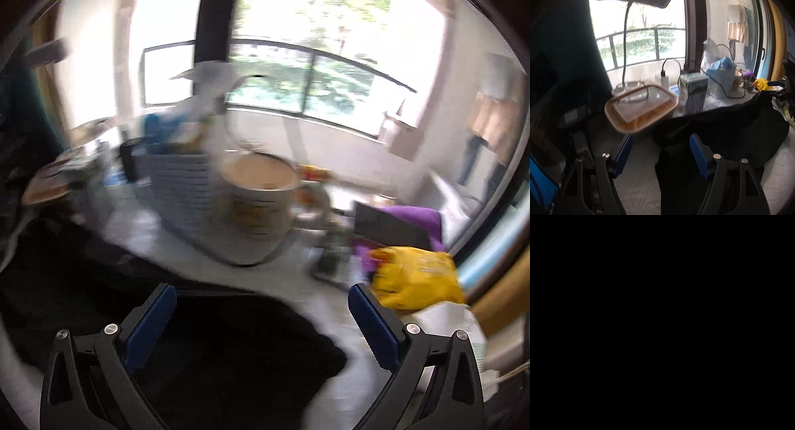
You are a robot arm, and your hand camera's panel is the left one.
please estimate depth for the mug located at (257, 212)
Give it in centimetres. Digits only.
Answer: 22.3
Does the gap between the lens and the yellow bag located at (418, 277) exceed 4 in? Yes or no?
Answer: yes
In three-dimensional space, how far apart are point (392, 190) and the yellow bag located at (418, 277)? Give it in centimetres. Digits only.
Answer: 205.0
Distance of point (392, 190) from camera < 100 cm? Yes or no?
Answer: no
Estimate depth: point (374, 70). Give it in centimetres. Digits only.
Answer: 115.2
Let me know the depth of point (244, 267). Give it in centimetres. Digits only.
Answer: 22.8
